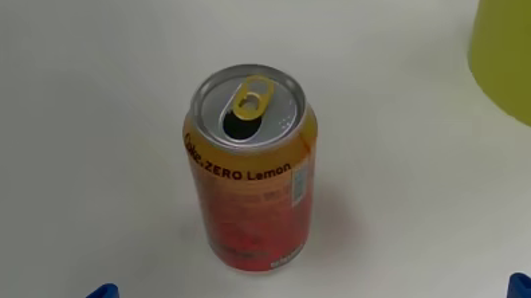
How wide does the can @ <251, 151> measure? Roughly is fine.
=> roughly 0.06 metres
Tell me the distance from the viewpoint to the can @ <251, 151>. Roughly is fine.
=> roughly 0.24 metres
